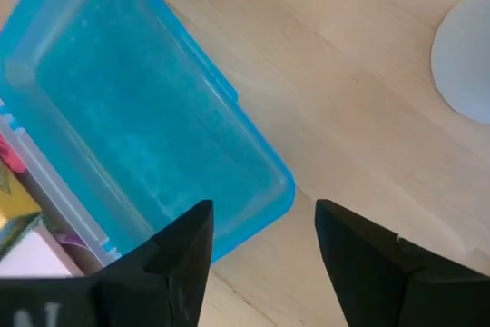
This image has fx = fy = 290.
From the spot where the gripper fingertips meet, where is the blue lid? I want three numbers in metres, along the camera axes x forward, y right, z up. (0.112, -0.103, 0.072)
